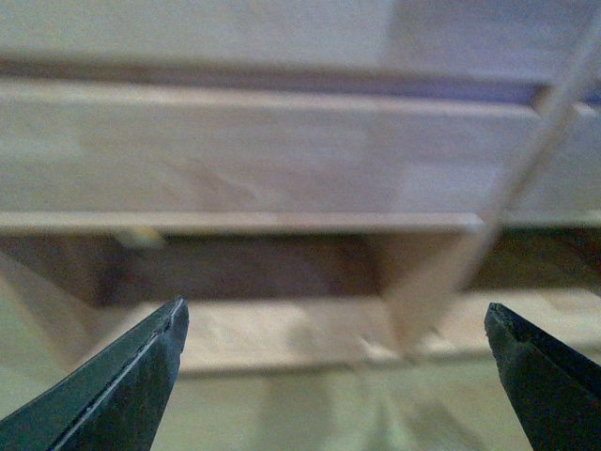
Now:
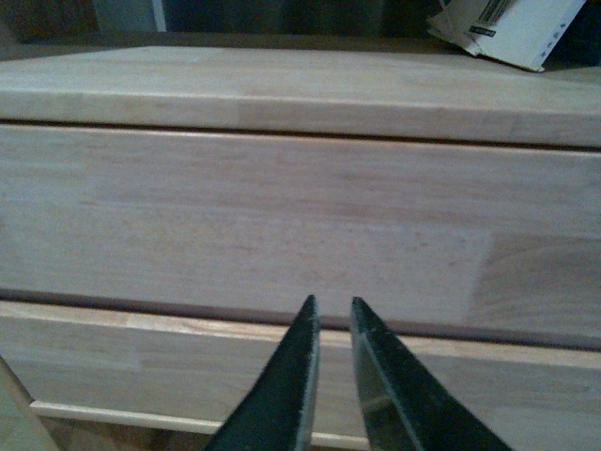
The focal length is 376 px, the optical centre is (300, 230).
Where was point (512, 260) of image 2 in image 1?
out of view
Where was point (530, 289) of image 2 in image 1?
[431, 22]
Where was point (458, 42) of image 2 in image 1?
out of view
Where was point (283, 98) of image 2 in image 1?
out of view
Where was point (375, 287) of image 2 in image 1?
[302, 24]
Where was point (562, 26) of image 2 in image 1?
out of view
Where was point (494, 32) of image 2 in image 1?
out of view
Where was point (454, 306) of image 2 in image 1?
[370, 45]
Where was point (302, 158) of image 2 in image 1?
out of view
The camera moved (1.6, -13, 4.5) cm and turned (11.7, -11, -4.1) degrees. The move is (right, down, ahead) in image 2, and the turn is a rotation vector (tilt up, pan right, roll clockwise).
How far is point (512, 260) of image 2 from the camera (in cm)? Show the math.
Same point in image 1: out of view, so can't triangulate
Estimated depth ≈ 22.9 cm
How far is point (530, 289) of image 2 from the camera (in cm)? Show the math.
Same point in image 1: (431, 22)
Lens distortion: small
Without the rotation = (431, 22) rotated by (-11.7, 11, 4.1) degrees = (515, 112)
Disparity in y = 112 - 289 = -177 px
Pixels from centre = 112 - 230 = -118 px
Depth = (focal length · move down - pixels from centre · move ahead) / disparity = (376 · (-13) - (-118) · 4.5) / (-177) = (-4888 - (-531)) / (-177) = -4357 / (-177) = 24.6 cm
